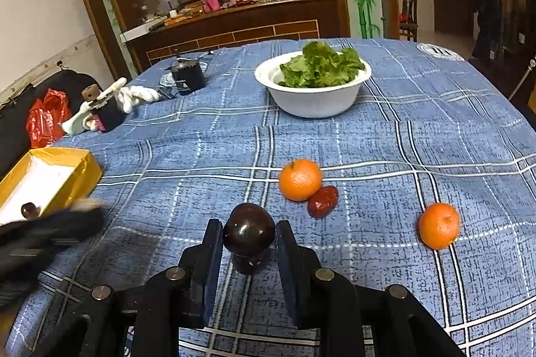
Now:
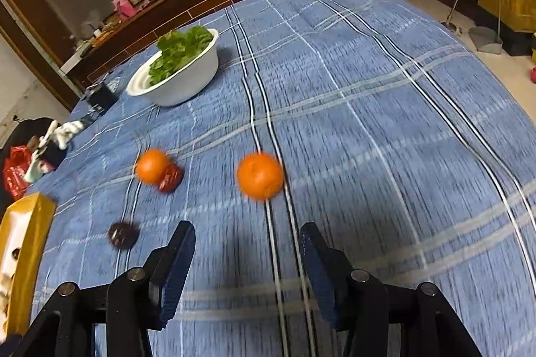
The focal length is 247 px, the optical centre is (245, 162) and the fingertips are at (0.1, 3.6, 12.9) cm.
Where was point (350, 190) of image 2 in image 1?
[494, 253]
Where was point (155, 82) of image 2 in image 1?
[289, 84]
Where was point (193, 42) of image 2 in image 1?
[342, 62]
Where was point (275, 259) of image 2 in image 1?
[445, 305]
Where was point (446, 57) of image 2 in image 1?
out of view
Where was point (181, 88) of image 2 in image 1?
[318, 104]
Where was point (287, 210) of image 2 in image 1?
[453, 262]
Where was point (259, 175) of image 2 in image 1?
[451, 227]
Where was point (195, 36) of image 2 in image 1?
[345, 57]
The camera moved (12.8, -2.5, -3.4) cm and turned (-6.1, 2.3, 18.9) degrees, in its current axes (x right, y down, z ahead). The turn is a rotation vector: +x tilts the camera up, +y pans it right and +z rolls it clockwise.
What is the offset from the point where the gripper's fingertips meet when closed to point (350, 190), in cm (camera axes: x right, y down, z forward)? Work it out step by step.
Match in image 1: (494, 253)
Lens distortion: too large to triangulate
Estimated depth ≈ 15.0 cm
Right of the camera ≈ 6.8 cm
Down from the camera ≈ 1.8 cm
From the fingertips = (right, down, depth) - fingertips = (6.8, 1.8, 15.0) - (0.1, 3.6, 12.9) = (6.7, -1.8, 2.1) cm
Is that point where the fingertips would close? no
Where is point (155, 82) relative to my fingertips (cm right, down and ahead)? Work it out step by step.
Match in image 1: (289, 84)
Lens distortion: too large to triangulate
Estimated depth ≈ 31.4 cm
Right of the camera ≈ -12.5 cm
Down from the camera ≈ -11.2 cm
From the fingertips = (right, down, depth) - fingertips = (-12.5, -11.2, 31.4) - (0.1, 3.6, 12.9) = (-12.6, -14.8, 18.5) cm
Is that point where the fingertips would close? no
